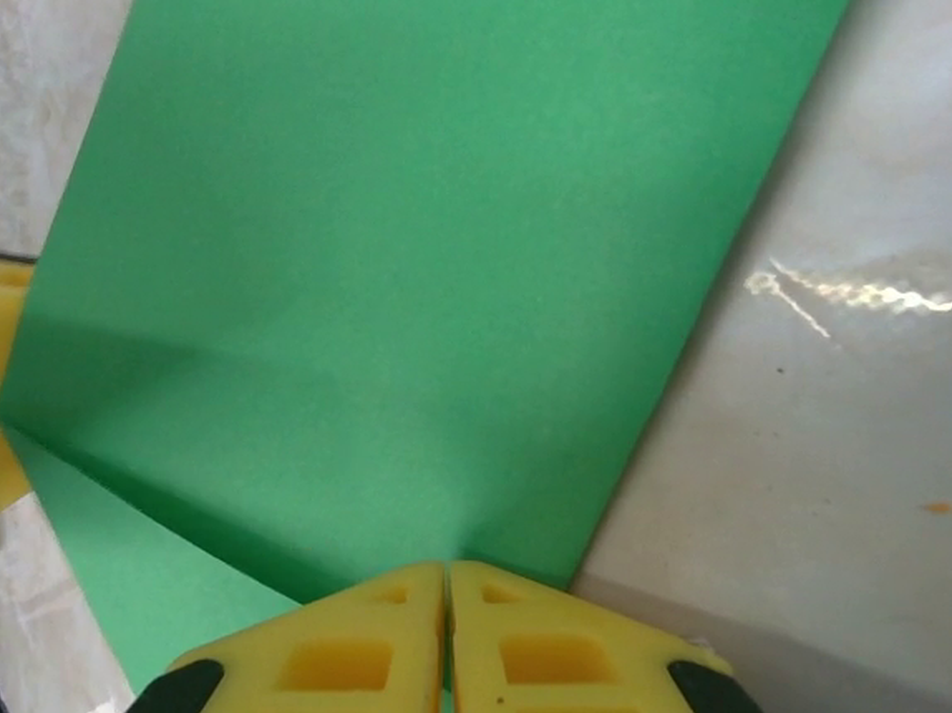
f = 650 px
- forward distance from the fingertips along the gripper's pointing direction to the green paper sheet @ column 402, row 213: 0.022 m
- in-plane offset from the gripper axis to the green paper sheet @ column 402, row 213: 0.007 m left; 0.049 m up
